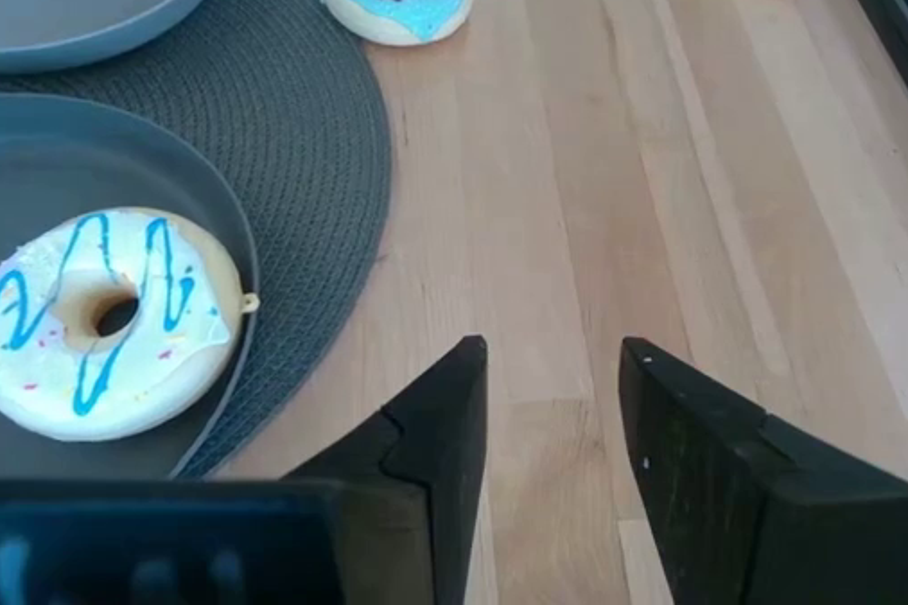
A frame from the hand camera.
If the gripper moved left, as seen from its wrist camera, would that carry it toward the cream donut seen at <85, 386>?
Answer: Yes.
Pushed sideways the short way to the frame's border, which border does the grey plate seen at <33, 158> hit, right or left?
Answer: Left.
